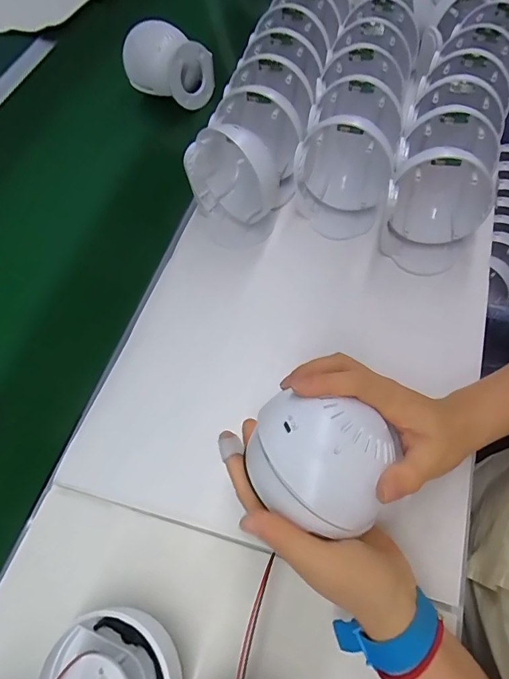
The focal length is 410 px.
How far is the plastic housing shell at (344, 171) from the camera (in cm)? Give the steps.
Endpoints: (346, 117), (345, 239)
Physical size ≈ 14.4 cm
Apparent size = √((346 - 345)² + (239 - 117)²) = 122 px
Distance from the camera = focal length · physical size / apparent size = 410 · 14.4 / 122 = 48.4 cm
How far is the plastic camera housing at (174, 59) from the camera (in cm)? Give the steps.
Endpoints: (123, 47), (214, 82)
Physical size ≈ 14.8 cm
Apparent size = √((214 - 123)² + (82 - 47)²) = 97 px
Distance from the camera = focal length · physical size / apparent size = 410 · 14.8 / 97 = 62.6 cm
